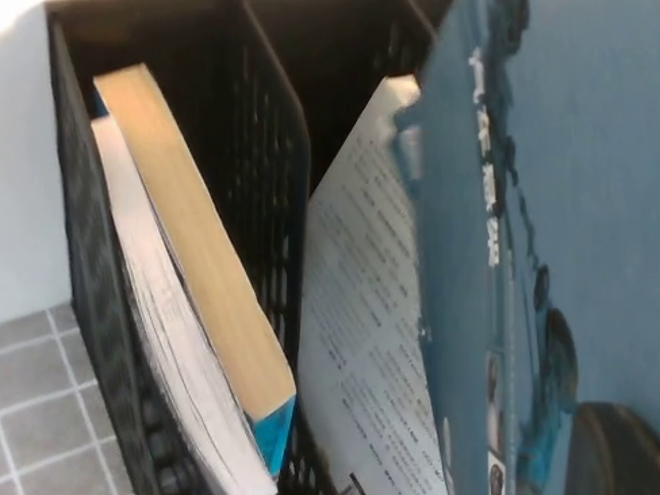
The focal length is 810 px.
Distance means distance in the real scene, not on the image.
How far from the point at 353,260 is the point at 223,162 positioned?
9.2 centimetres

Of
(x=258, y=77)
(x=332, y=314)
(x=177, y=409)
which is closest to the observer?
(x=177, y=409)

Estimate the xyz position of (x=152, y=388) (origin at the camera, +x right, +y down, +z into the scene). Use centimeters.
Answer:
(-7.8, 6.2, 36.2)

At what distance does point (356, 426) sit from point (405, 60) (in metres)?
0.22

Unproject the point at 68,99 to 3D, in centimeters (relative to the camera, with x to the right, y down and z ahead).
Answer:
(-11.0, -6.3, 35.1)

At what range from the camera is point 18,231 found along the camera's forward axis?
47.7 cm

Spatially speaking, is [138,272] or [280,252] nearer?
[138,272]

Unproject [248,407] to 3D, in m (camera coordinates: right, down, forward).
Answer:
(-0.030, 0.058, 0.298)

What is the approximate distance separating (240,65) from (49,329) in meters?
0.27

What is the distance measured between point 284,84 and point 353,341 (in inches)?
7.15

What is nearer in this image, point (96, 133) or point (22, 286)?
point (96, 133)

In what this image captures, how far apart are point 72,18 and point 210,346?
157 millimetres

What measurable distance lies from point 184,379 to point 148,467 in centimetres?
16.6

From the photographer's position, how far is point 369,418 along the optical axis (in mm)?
488

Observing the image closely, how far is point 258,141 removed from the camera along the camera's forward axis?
1.327 ft

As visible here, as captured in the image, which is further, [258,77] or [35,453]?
[35,453]

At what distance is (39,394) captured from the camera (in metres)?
0.54

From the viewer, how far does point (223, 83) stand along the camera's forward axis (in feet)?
1.37

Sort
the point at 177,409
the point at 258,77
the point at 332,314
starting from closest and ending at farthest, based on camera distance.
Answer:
the point at 177,409, the point at 258,77, the point at 332,314

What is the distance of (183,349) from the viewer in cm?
29.8

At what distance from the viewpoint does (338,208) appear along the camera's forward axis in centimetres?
47.2

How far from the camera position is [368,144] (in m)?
0.44

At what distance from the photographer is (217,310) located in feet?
1.04
